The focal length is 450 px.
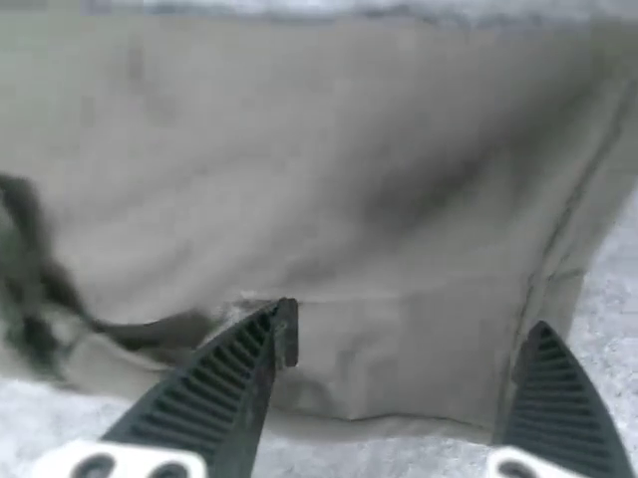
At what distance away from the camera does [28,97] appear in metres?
0.15

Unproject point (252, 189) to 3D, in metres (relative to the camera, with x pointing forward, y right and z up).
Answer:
(0.155, -0.026, 0.017)

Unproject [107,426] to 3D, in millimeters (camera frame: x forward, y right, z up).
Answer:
(201, -99, -83)

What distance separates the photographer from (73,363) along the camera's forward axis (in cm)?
17.7

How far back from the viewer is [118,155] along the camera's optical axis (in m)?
0.15

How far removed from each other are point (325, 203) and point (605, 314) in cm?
12.0

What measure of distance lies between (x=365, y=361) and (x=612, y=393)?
4.30 inches

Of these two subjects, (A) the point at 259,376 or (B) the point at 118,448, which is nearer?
(B) the point at 118,448

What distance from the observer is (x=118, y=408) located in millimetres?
196

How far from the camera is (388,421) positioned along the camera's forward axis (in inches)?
7.74

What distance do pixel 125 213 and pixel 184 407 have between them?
9.5cm

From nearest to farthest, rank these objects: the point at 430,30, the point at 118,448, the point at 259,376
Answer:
the point at 118,448 < the point at 259,376 < the point at 430,30

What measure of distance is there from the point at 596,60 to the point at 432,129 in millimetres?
53

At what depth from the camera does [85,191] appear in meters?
0.16

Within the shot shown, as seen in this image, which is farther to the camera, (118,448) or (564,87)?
(564,87)

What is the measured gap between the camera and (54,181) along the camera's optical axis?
0.16m

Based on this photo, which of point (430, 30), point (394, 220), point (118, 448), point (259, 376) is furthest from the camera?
point (394, 220)

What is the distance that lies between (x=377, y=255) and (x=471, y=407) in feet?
0.27

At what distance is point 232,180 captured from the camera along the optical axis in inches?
6.08

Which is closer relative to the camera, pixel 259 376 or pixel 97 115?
pixel 259 376

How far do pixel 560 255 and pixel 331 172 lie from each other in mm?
86

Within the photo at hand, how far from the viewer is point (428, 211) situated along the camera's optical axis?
0.16m

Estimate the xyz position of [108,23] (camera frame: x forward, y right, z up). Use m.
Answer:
(0.138, -0.068, 0.066)
